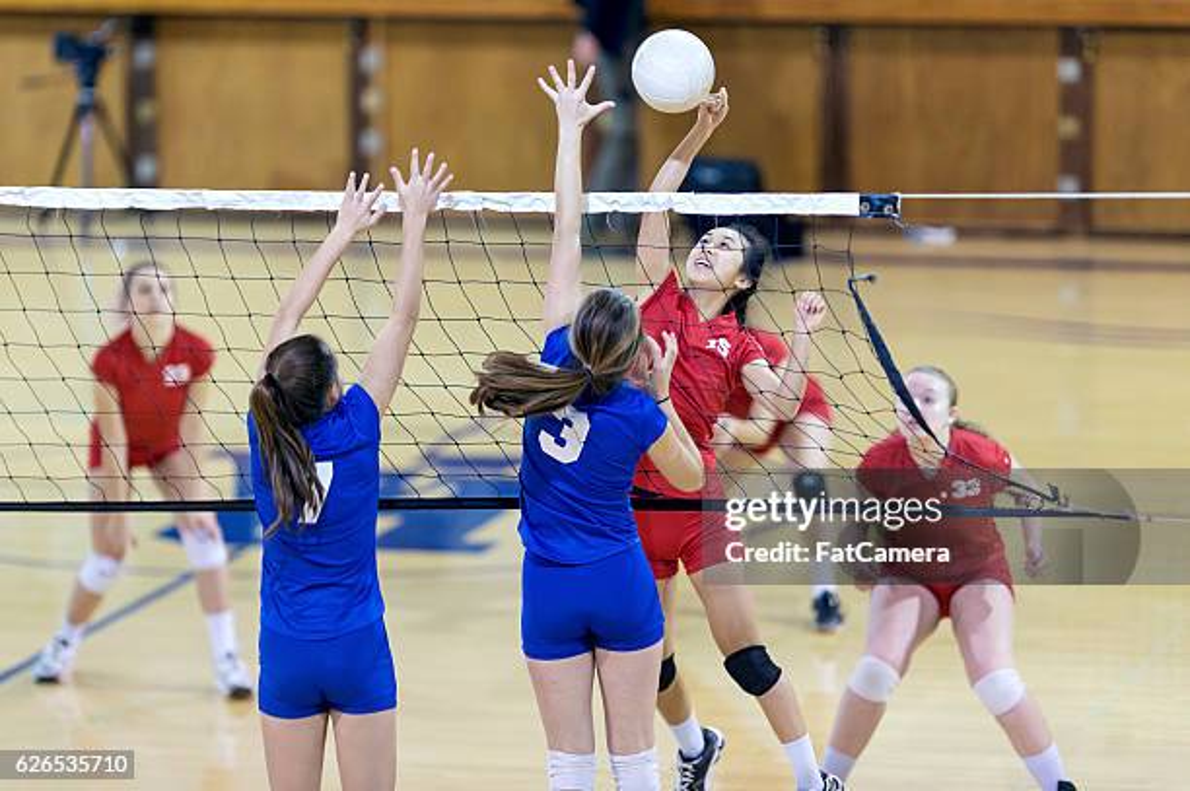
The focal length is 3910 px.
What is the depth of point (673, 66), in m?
12.258
